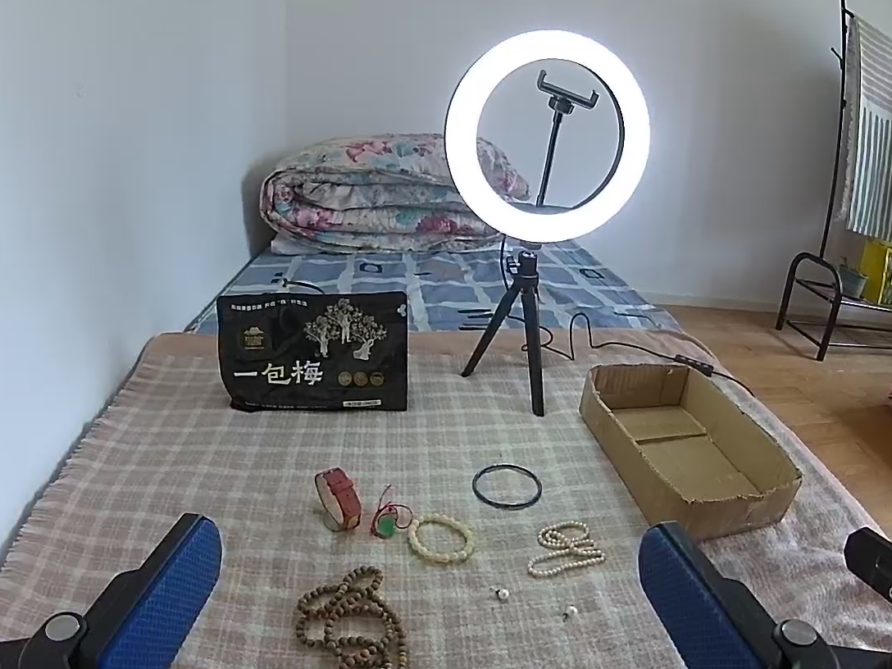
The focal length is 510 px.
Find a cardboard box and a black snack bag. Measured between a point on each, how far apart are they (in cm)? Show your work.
Cardboard box: at (694, 461), depth ≈ 52.8 cm
Black snack bag: at (288, 351), depth ≈ 60.2 cm
Difference in the image plane ≈ 49.9 cm
Depth difference = 60.2 - 52.8 = 7.4 cm
Distance = √(difference in the image plane² + depth difference²) = √(49.9² + 7.4²) = 50.4 cm
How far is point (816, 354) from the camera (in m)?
1.644
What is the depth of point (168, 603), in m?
0.082
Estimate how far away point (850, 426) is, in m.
1.172
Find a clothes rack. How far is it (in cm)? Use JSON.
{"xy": [826, 288], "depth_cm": 169.7}
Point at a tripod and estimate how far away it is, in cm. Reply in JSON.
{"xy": [525, 280], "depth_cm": 62.6}
